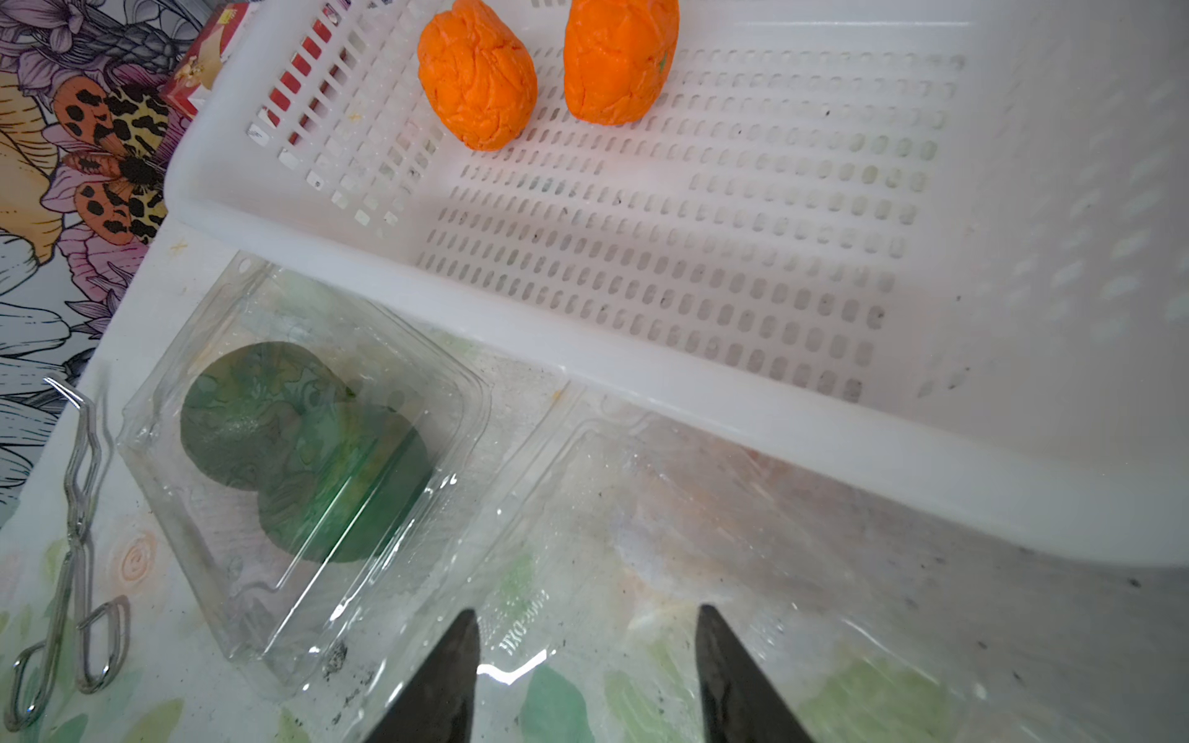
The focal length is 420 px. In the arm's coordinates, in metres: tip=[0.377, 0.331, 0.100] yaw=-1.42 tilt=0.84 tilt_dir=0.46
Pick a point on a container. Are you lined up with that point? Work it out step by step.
Container: pixel (303, 419)
Going straight down, the gripper lands at: (654, 584)
Gap right in the picture ≈ -0.143 m
Gap up in the picture ≈ 0.063 m
Picture right, in the arm's axes = (cos(yaw), sin(yaw)) = (cos(-1.42), sin(-1.42)) = (0.150, -0.989)
Picture up, in the arm's axes = (-sin(yaw), cos(yaw)) = (0.989, 0.150)
Move = gap right · picture right + gap up · picture up = -0.143 · (0.150, -0.989) + 0.063 · (0.989, 0.150) = (0.041, 0.151) m
New position = tip + move = (0.377, 0.331) + (0.041, 0.151) = (0.418, 0.482) m
Distance to move = √(0.041² + 0.151²) = 0.156 m
Lined up (within 0.02 m)? 0.156 ≥ 0.02, so no
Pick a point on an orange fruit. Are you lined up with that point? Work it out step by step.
Orange fruit: pixel (477, 73)
Going straight down, the gripper lands at: (654, 584)
Gap right in the picture ≈ -0.078 m
Gap up in the picture ≈ 0.243 m
Picture right, in the arm's axes = (cos(yaw), sin(yaw)) = (cos(-1.42), sin(-1.42)) = (0.150, -0.989)
Picture up, in the arm's axes = (-sin(yaw), cos(yaw)) = (0.989, 0.150)
Move = gap right · picture right + gap up · picture up = -0.078 · (0.150, -0.989) + 0.243 · (0.989, 0.150) = (0.229, 0.114) m
New position = tip + move = (0.377, 0.331) + (0.229, 0.114) = (0.606, 0.445) m
Distance to move = √(0.229² + 0.114²) = 0.256 m
Lined up (within 0.02 m)? 0.256 ≥ 0.02, so no
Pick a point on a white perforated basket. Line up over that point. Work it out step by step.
White perforated basket: pixel (864, 261)
Going straight down, the gripper lands at: (654, 584)
Gap right in the picture ≈ 0.099 m
Gap up in the picture ≈ 0.128 m
Picture right, in the arm's axes = (cos(yaw), sin(yaw)) = (cos(-1.42), sin(-1.42)) = (0.150, -0.989)
Picture up, in the arm's axes = (-sin(yaw), cos(yaw)) = (0.989, 0.150)
Move = gap right · picture right + gap up · picture up = 0.099 · (0.150, -0.989) + 0.128 · (0.989, 0.150) = (0.141, -0.079) m
New position = tip + move = (0.377, 0.331) + (0.141, -0.079) = (0.518, 0.252) m
Distance to move = √(0.141² + (-0.079)²) = 0.162 m
Already lined up (within 0.02 m)? 0.162 ≥ 0.02, so no
